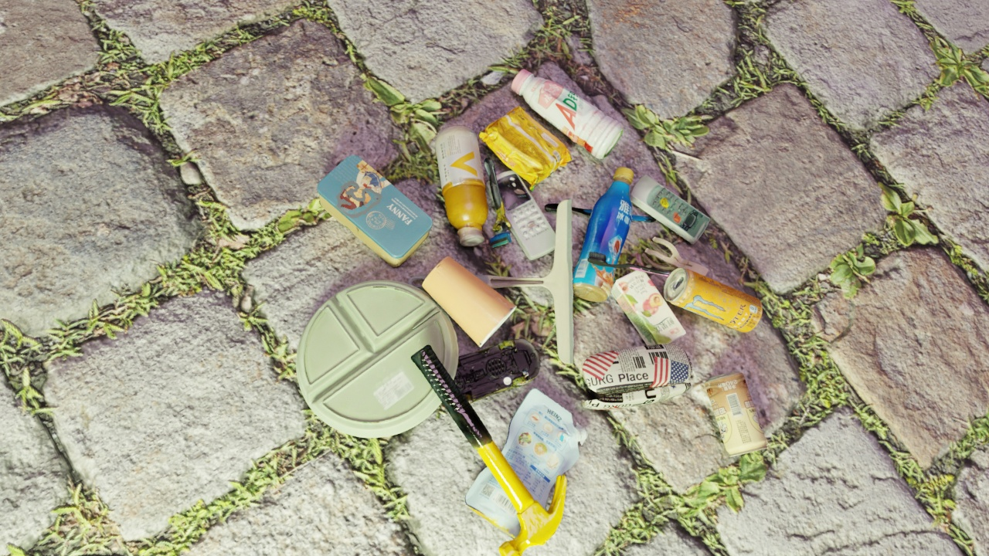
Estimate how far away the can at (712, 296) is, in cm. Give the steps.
Endpoints: (665, 280), (760, 319)
Real size ≈ 15.7 cm
Apparent size = √((760 - 665)² + (319 - 280)²) = 103 px
Focal length ≈ 710 px
Depth = focal length · real size / apparent size = 710 · 15.7 / 103 = 108.2 cm
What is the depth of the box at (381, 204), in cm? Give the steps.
Endpoints: (330, 171), (418, 248)
Real size ≈ 17.5 cm
Apparent size = √((418 - 330)² + (248 - 171)²) = 117 px
Depth = focal length · real size / apparent size = 710 · 17.5 / 117 = 106.2 cm
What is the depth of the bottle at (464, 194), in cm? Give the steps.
Endpoints: (454, 126), (473, 246)
Real size ≈ 18.9 cm
Apparent size = √((473 - 454)² + (246 - 126)²) = 121 px
Depth = focal length · real size / apparent size = 710 · 18.9 / 121 = 110.9 cm
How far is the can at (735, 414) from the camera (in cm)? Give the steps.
Endpoints: (722, 375), (748, 453)
Real size ≈ 12.0 cm
Apparent size = √((748 - 722)² + (453 - 375)²) = 82 px
Depth = focal length · real size / apparent size = 710 · 12.0 / 82 = 103.9 cm
